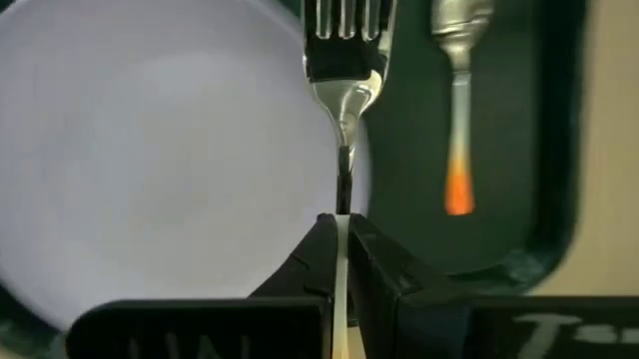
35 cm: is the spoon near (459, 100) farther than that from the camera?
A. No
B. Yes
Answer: A
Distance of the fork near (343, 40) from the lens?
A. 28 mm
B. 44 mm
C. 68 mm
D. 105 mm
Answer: D
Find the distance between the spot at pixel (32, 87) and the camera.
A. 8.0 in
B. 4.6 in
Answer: A
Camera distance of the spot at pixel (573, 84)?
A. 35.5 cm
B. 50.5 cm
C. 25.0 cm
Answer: C
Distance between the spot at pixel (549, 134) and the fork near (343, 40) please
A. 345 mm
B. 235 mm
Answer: B
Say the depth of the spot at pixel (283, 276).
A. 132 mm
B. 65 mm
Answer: B
